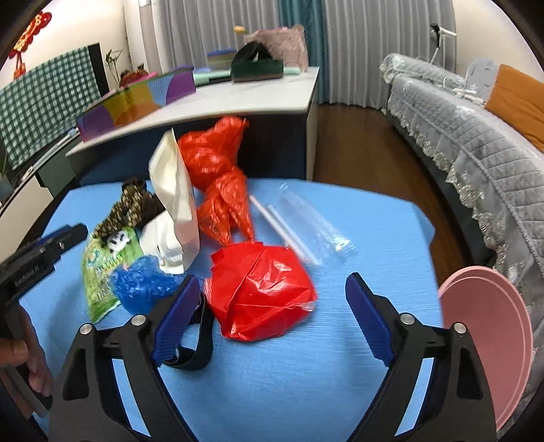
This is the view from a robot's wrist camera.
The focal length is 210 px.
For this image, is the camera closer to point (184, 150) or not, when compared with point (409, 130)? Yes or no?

Yes.

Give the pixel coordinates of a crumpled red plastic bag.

(262, 289)

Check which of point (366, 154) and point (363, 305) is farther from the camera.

Point (366, 154).

